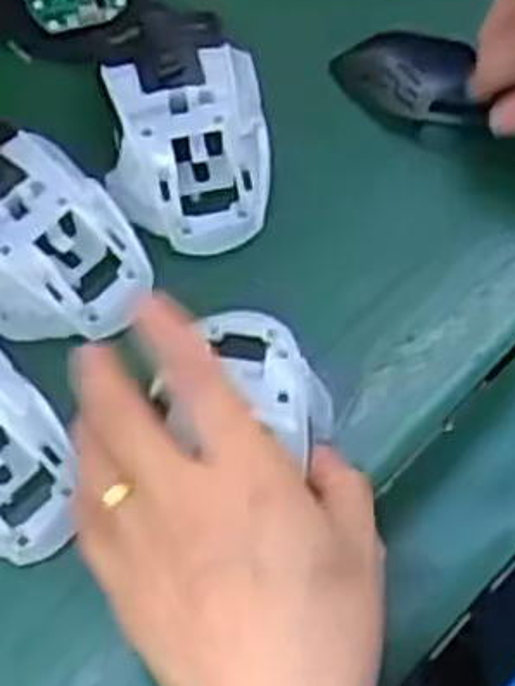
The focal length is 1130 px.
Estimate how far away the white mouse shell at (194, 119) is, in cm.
45.9
